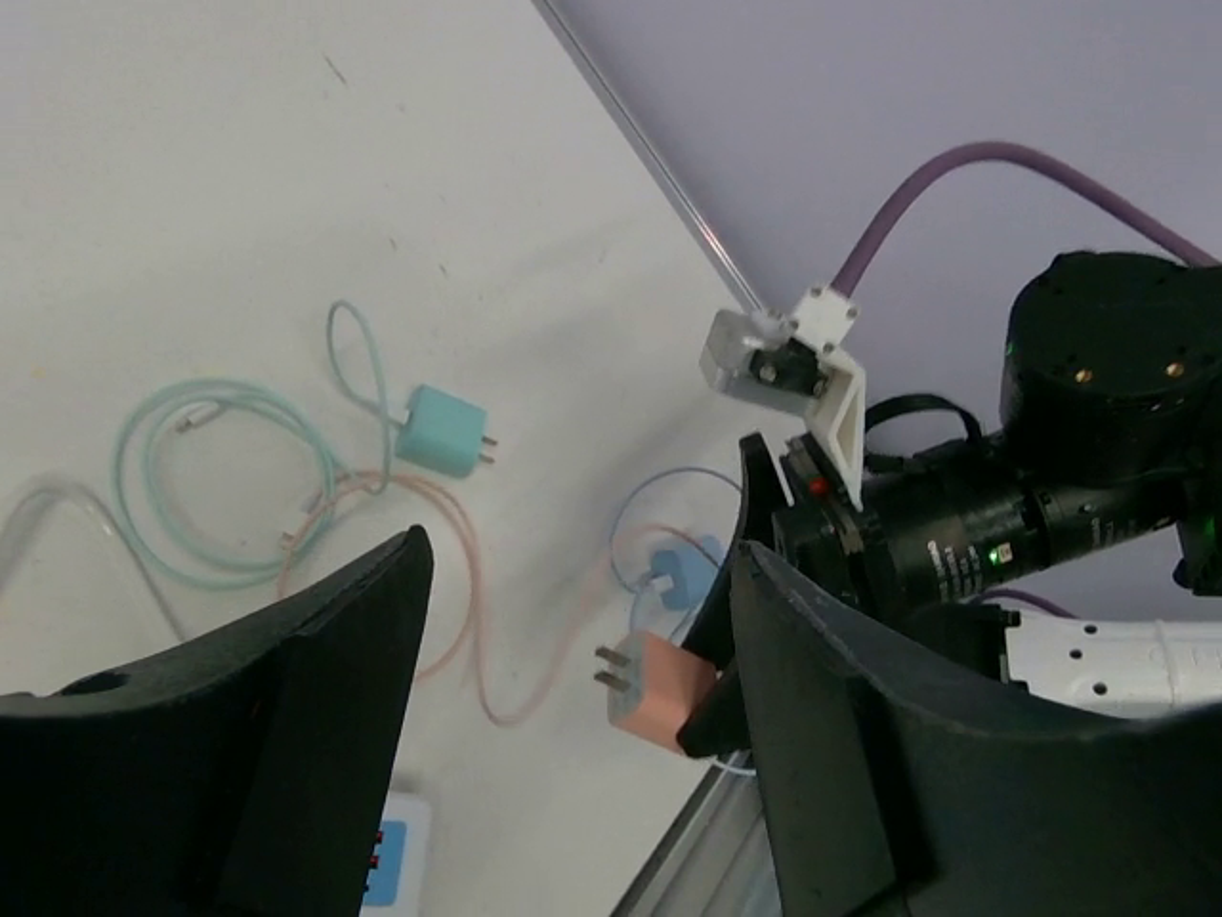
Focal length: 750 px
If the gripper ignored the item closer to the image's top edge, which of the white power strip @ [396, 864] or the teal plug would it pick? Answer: the white power strip
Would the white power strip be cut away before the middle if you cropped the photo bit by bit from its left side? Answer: yes
